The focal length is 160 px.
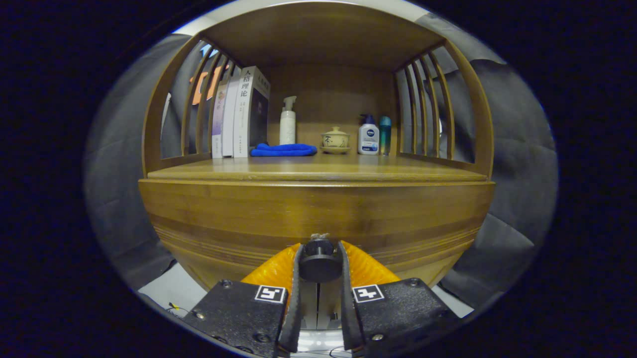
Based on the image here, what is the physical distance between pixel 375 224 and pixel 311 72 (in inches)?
20.80

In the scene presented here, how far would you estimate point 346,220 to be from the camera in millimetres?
142

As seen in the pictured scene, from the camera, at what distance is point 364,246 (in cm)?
15.1

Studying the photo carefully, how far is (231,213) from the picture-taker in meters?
0.136

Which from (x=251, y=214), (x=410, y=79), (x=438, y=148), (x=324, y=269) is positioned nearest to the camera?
(x=324, y=269)

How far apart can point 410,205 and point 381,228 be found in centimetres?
4.0

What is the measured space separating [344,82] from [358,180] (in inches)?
18.03

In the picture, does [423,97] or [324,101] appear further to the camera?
[324,101]

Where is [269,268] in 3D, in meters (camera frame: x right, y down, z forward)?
(-0.037, 0.069, 0.090)

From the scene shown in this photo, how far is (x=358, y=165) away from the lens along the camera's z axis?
196 millimetres

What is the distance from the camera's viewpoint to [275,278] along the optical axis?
7.8cm

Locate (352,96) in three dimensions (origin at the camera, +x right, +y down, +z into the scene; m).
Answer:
(0.092, -0.306, 0.432)

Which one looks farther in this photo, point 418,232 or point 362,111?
point 362,111

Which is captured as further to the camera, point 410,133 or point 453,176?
point 410,133

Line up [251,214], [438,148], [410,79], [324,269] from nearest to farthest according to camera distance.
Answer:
[324,269]
[251,214]
[438,148]
[410,79]

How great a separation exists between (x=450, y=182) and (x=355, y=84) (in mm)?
457

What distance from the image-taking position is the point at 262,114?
0.384 metres

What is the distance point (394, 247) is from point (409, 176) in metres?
0.094

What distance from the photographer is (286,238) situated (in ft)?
0.472

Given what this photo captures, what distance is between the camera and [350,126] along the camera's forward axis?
0.460 m

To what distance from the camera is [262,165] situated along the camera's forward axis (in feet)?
0.619

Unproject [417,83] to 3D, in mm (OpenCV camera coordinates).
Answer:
(252, -298, 286)

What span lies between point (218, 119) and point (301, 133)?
9.90 inches
